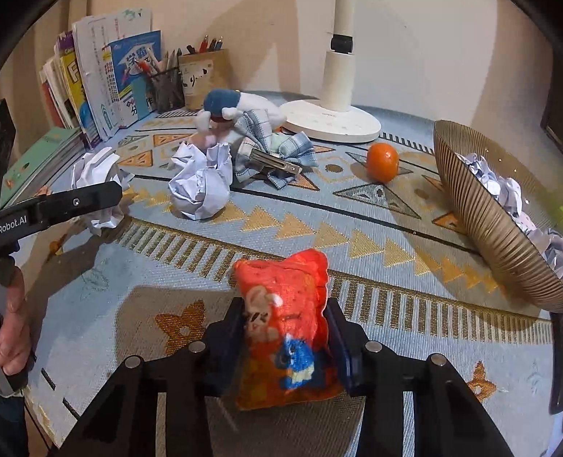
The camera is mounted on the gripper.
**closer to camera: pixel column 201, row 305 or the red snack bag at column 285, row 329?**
the red snack bag at column 285, row 329

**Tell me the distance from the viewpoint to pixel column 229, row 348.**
7.4 centimeters

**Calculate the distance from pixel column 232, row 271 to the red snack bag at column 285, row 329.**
6.3 centimeters

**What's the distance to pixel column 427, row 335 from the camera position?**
10.6 centimeters

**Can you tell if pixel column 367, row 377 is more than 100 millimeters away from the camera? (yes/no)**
no

